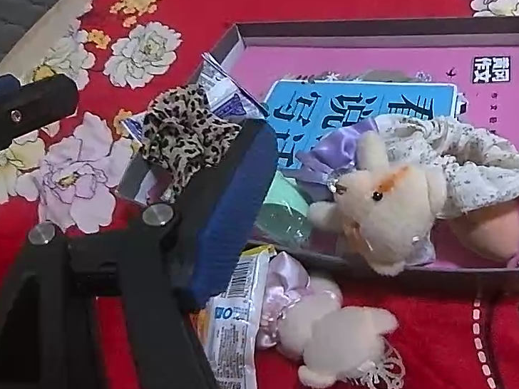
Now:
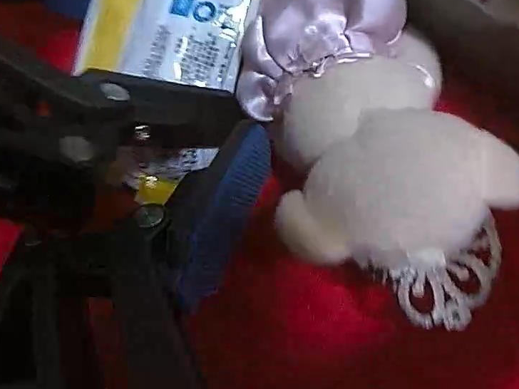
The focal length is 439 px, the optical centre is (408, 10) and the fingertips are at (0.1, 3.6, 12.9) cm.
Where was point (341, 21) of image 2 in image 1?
[281, 289]
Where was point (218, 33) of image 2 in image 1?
[235, 323]
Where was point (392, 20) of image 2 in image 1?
[301, 279]
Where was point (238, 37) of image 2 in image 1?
[248, 319]
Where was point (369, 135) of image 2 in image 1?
[317, 332]
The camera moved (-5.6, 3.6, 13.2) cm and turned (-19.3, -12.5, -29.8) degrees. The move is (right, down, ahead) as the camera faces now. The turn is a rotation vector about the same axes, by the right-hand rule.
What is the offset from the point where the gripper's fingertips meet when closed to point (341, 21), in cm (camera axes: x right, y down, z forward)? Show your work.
Same point in image 1: (281, 289)
Lens distortion: too large to triangulate
Depth by eye ~ 11.9 cm
Right of the camera = (x - centre x) * depth / focal length = (341 - 408) * 11.9 / 439 = -1.8 cm
Down from the camera = (y - centre y) * depth / focal length = (21 - 10) * 11.9 / 439 = 0.3 cm
Offset = (right, down, depth) - fingertips = (-1.8, 0.3, 11.9) - (0.1, 3.6, 12.9) = (-1.9, -3.3, -1.0) cm
Is that point where the fingertips would close? no
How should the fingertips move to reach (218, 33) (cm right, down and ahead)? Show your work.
Same point in image 1: (235, 323)
Lens distortion: too large to triangulate
Depth by eye ~ 12.8 cm
Right of the camera ~ -6.0 cm
Down from the camera ~ 0.7 cm
Offset = (right, down, depth) - fingertips = (-6.0, 0.7, 12.8) - (0.1, 3.6, 12.9) = (-6.1, -2.9, -0.1) cm
Is that point where the fingertips would close? no
